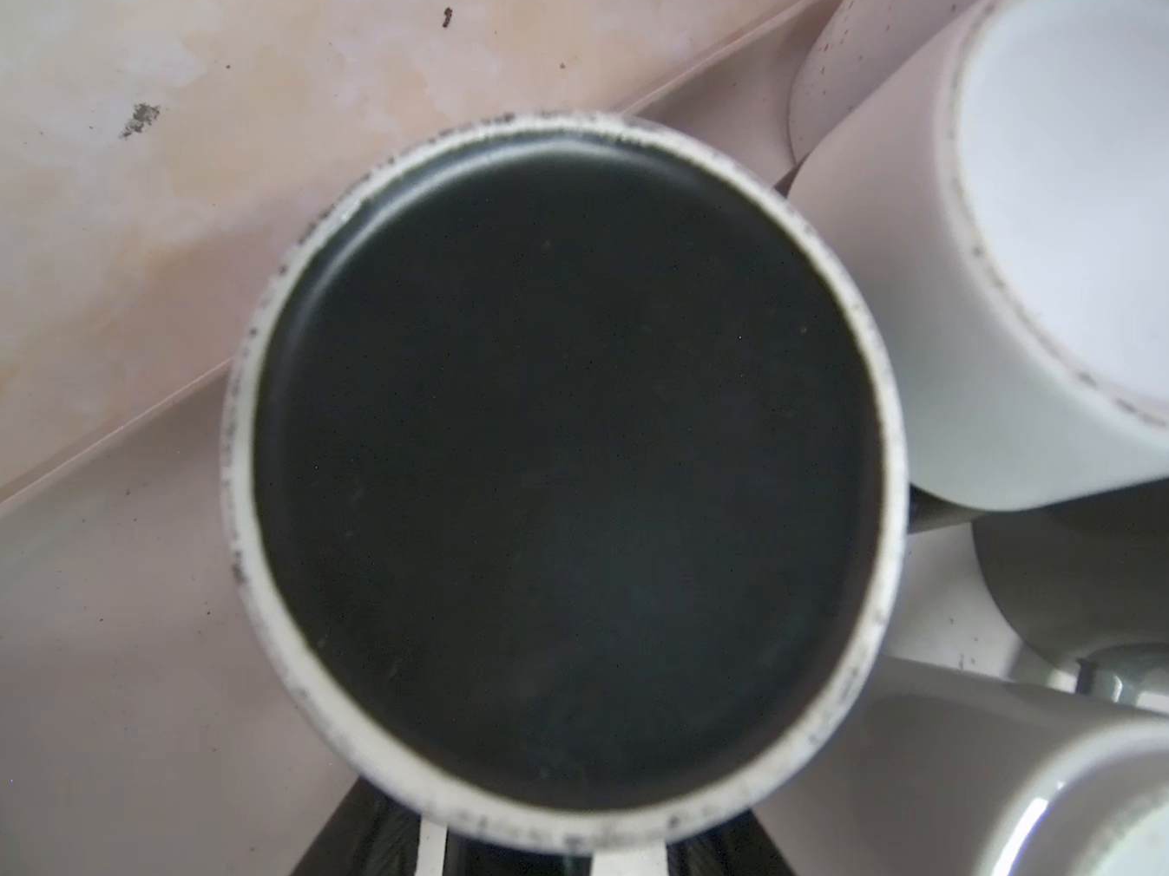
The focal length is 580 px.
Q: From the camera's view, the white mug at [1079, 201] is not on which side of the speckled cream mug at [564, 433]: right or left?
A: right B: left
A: B: left
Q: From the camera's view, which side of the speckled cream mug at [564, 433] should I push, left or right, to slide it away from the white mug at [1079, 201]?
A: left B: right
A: B: right
